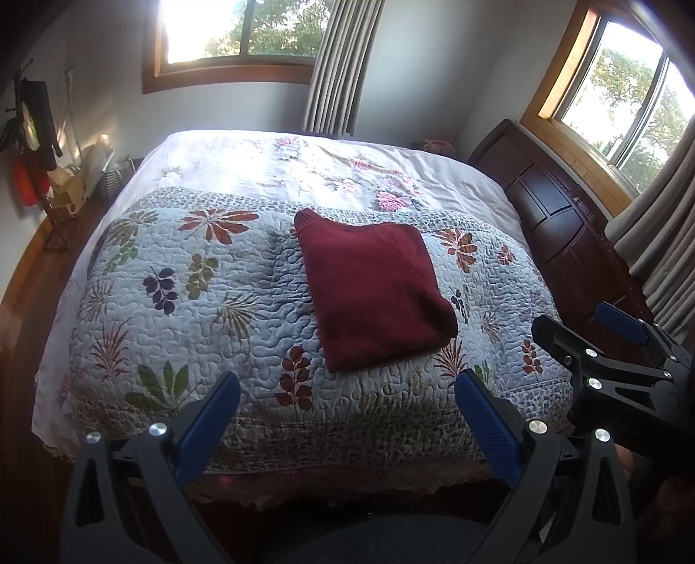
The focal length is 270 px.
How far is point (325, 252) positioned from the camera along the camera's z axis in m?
0.449

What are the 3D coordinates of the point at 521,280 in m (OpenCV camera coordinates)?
(0.531, -0.041, 0.683)

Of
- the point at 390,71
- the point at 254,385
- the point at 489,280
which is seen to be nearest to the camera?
the point at 254,385

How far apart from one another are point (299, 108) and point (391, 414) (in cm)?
213.4

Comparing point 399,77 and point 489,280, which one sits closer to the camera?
point 489,280

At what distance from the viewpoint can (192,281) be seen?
0.425 meters

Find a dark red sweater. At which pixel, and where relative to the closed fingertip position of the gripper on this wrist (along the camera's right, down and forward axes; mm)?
(374, 295), offset (43, -33, 285)

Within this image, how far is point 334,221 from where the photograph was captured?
517mm

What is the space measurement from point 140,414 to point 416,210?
1090 millimetres

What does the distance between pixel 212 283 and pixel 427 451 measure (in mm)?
529

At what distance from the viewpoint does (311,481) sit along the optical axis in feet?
1.618

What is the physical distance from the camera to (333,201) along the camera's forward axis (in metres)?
0.999

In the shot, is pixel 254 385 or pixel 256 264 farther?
pixel 256 264

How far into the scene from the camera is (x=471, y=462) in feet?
1.809

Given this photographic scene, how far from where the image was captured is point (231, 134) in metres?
1.188

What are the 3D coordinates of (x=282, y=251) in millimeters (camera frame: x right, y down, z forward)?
(-132, -89, 531)

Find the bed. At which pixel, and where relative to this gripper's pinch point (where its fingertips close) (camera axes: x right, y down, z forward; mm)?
(143,330), offset (-336, 25, 213)

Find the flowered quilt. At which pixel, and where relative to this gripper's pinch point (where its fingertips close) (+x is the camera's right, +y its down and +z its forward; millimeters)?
(209,304), offset (-239, -18, 288)

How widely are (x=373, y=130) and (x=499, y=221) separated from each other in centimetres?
138.1

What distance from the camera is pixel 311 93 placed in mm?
1473
